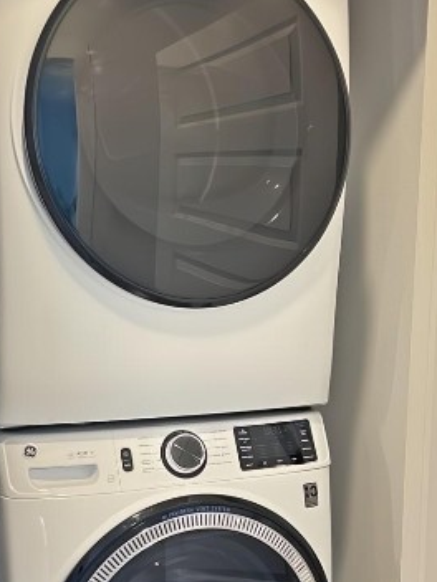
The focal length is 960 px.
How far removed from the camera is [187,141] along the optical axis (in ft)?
5.45

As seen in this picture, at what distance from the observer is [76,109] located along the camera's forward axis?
158cm

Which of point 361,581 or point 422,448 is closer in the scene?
point 422,448

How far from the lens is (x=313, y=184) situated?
1774mm

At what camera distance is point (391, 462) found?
1963mm

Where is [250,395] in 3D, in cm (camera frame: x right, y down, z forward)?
(6, 20, 178)

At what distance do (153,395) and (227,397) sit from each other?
150 mm

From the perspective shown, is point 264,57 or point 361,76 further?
point 361,76

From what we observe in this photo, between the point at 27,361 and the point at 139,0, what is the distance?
619mm

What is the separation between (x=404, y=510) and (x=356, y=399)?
1.14ft

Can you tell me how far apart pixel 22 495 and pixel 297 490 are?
52cm

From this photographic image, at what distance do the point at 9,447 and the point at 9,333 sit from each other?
0.65 ft

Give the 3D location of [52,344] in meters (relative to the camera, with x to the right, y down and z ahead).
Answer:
(-0.28, 0.09, 1.61)

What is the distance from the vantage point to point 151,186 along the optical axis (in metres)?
1.65

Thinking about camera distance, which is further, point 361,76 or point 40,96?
point 361,76

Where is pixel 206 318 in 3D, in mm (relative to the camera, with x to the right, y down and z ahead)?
(-22, 50, 1715)

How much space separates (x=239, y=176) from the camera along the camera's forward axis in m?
1.71

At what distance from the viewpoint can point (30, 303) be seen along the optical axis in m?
1.58

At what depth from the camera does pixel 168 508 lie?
65.4 inches

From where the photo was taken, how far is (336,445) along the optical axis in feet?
7.13

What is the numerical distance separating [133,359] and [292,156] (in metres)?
0.47
